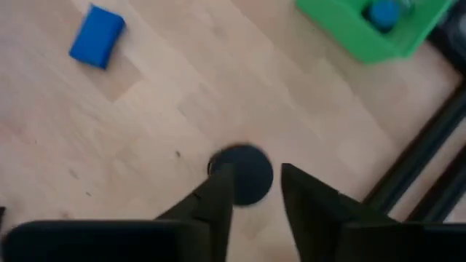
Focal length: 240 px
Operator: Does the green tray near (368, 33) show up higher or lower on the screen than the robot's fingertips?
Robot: The green tray near (368, 33) is higher in the image.
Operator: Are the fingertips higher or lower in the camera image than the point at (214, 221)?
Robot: In the camera image, the fingertips appear higher than the point at (214, 221).
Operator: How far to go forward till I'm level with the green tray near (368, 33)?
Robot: About 17.3 cm, forward only.
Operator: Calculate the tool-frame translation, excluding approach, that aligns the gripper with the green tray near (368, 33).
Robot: It's 13.1 cm to the right and 6.7 cm up in the gripper's frame.
